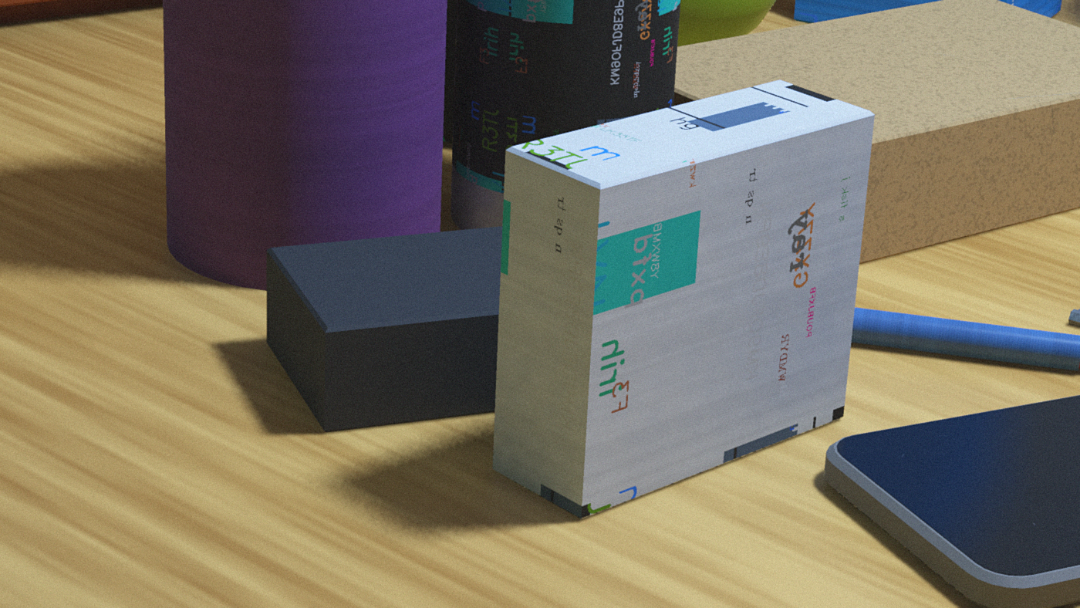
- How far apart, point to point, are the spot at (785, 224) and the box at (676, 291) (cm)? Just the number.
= 3.2
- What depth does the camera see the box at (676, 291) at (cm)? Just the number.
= 48.2
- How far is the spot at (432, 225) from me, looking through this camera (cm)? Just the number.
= 60.8
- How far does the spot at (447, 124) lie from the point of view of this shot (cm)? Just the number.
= 68.9
